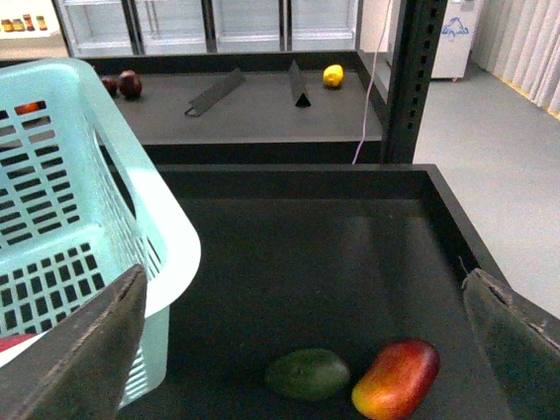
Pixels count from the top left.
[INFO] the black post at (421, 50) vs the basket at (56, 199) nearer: The basket.
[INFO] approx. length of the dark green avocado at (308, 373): 10.1 centimetres.
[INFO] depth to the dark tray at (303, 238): 72.0 centimetres.
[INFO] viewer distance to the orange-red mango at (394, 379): 43.2 centimetres.
